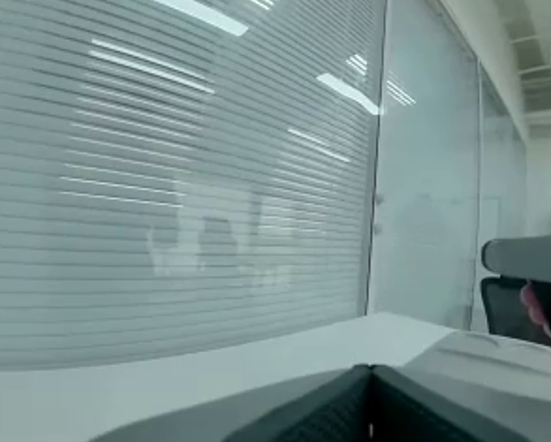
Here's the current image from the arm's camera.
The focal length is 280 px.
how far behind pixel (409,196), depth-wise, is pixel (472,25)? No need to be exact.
About 47 centimetres
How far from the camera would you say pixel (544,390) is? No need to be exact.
About 19 centimetres
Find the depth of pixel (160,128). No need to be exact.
About 52 centimetres
